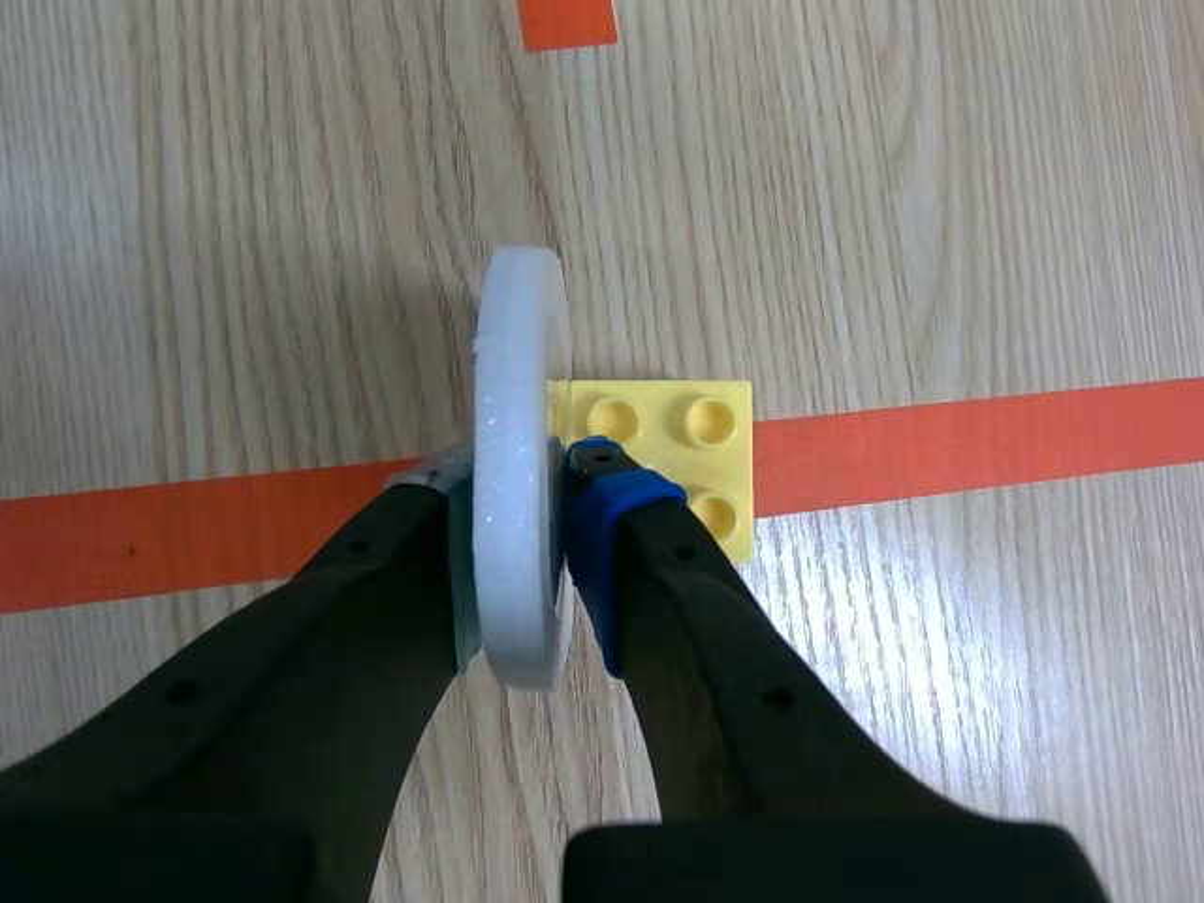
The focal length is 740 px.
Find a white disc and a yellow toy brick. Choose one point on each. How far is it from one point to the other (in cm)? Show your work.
White disc: pixel (520, 348), depth ≈ 8.1 cm
Yellow toy brick: pixel (687, 427), depth ≈ 13.0 cm
Gap across the image ≈ 2.4 cm
Depth gap = 13.0 - 8.1 = 4.9 cm
Total distance = sqrt(gap across the image^2 + depth gap^2) = sqrt(2.4^2 + 4.9^2) = 5.5 cm
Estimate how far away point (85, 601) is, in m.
0.131
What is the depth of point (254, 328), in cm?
13.9
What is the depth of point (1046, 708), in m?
0.164
